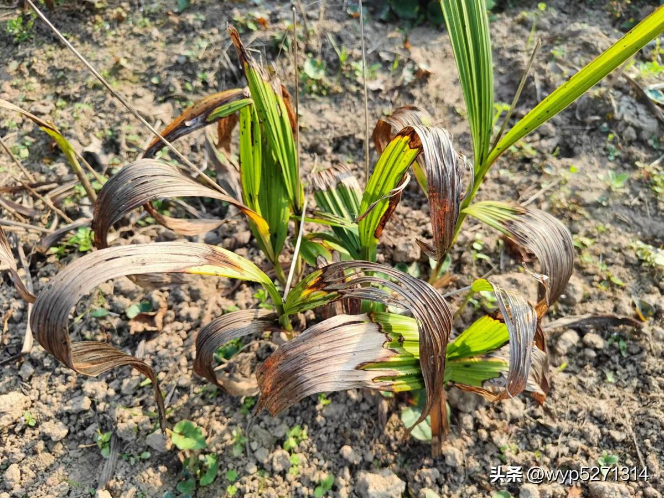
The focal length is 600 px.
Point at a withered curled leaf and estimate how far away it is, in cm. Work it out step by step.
Pixel: (149, 190)
Endpoints: (97, 196), (265, 222)
Apparent span = sqrt((265 - 97)^2 + (222 - 196)^2) = 170 px
True span ≈ 18.0 cm
Distance = focal length * true span / apparent span = 600 * 18.0 / 170 = 63.5 cm
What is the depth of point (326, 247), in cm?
75.9
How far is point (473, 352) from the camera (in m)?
0.718
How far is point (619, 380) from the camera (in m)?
0.809
